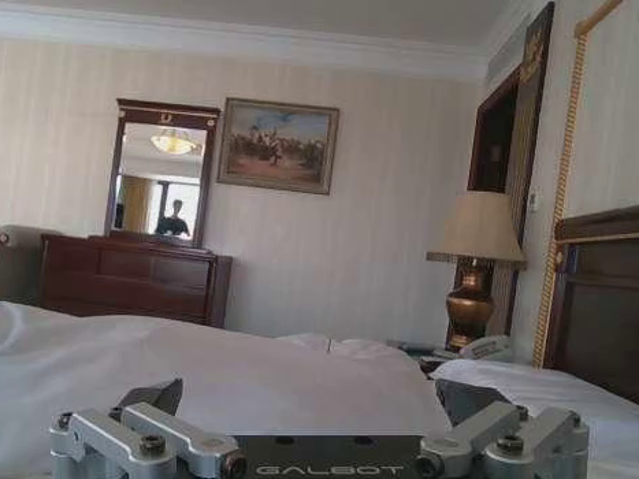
Need the farther of pixel <580, 3> and pixel <216, 223> from the camera.
Pixel <216, 223>.
Need the farther of pixel <359, 279> and pixel <523, 330> from the camera.
Pixel <359, 279>.
Need the farther of pixel <554, 18> and pixel <327, 312> from the camera.
Pixel <327, 312>.
distance pixel <580, 3> and pixel <523, 330>
1.37 m.
Work out how far pixel <177, 274> is from the camera's viewpoint.
3.26 m.
